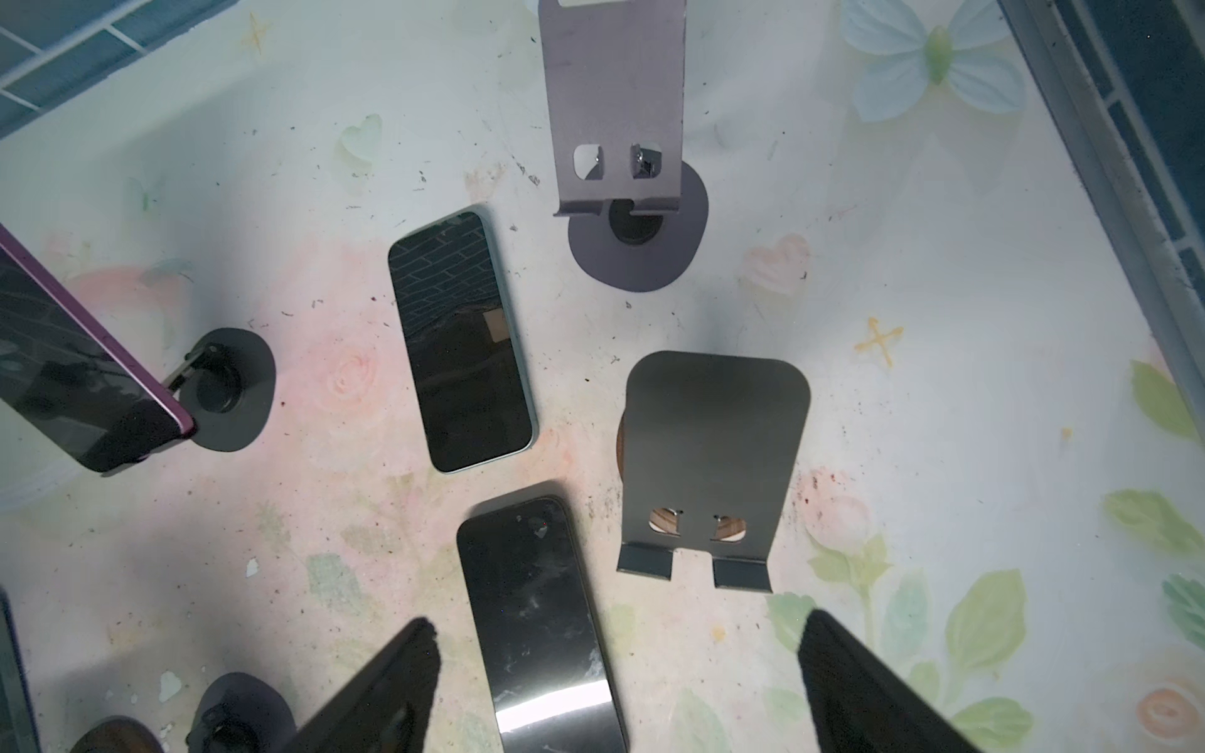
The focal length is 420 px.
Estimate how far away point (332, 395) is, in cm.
29.0
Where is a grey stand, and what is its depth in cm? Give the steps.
Pixel: (717, 411)
Edges: (623, 459), (790, 478)
Span in the image = sqrt((790 - 623)**2 + (478 - 459)**2) = 168 px
True span ~ 6.8 cm
Depth = focal length * true span / span in the image = 420 * 6.8 / 168 = 17.0 cm
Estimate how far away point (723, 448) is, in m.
0.170
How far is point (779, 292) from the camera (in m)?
0.243
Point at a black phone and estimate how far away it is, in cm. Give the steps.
Pixel: (537, 634)
Edges: (481, 648), (595, 621)
Span in the image = sqrt((595 - 481)**2 + (648 - 621)**2) = 117 px
True span ~ 7.0 cm
Depth = focal length * true span / span in the image = 420 * 7.0 / 117 = 25.1 cm
